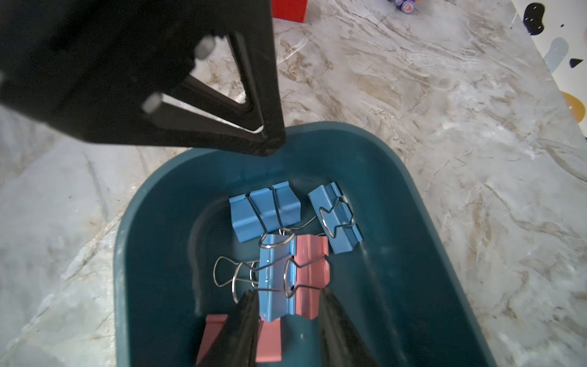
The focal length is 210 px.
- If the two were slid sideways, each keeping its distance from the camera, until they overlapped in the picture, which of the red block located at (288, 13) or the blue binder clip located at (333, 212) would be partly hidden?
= the red block
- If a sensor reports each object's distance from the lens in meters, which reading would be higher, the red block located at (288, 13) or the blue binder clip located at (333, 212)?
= the red block
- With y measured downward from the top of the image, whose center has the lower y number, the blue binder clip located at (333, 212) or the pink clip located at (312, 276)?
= the blue binder clip
